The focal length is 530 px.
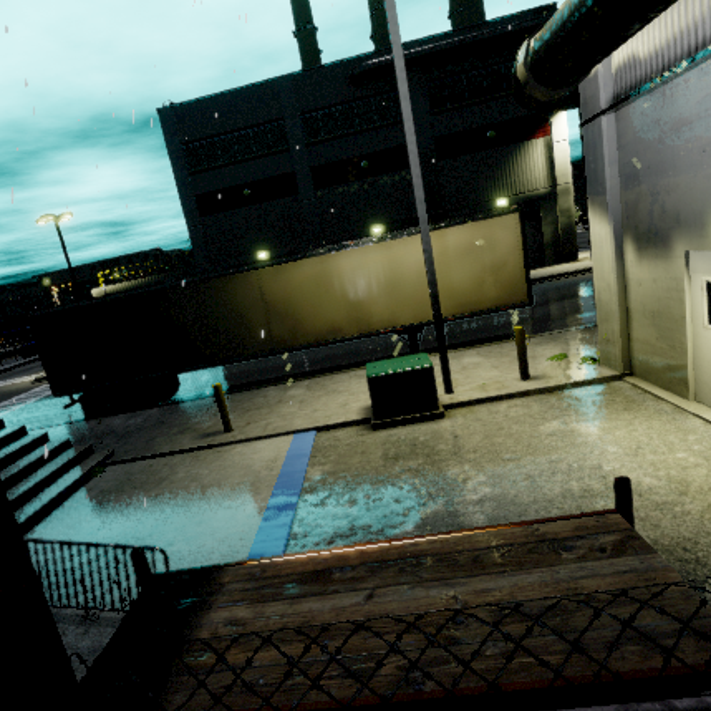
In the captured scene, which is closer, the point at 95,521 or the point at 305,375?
the point at 95,521

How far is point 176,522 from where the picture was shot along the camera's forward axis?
26.7 ft

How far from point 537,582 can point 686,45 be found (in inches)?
346

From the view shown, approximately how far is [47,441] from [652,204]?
529 inches

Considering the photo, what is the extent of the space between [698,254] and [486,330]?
11.5m

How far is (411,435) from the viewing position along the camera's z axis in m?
10.3

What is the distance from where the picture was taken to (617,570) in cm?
220

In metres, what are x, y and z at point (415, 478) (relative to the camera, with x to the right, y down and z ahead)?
(0.92, 1.97, 8.37)

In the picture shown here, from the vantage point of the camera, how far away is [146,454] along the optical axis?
38.6 feet

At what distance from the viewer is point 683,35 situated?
8194 mm

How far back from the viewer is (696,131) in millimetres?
8188

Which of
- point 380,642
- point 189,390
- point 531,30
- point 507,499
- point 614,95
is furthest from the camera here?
point 531,30

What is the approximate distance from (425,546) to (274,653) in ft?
3.05

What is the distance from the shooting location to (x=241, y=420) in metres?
13.2

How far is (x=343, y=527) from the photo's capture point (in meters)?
7.18

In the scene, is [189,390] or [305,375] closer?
[305,375]

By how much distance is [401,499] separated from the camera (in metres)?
7.72

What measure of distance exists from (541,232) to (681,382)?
2899 cm

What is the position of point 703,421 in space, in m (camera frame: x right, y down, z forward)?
(5.34, 1.06, 8.59)

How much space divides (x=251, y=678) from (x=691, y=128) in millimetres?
9336

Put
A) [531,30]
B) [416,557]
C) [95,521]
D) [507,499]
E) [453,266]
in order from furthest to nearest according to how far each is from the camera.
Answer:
[531,30] > [453,266] > [95,521] > [507,499] > [416,557]

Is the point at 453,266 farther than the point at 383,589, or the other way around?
the point at 453,266

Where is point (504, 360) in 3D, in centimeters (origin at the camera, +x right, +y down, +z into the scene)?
(382, 18, 1415)
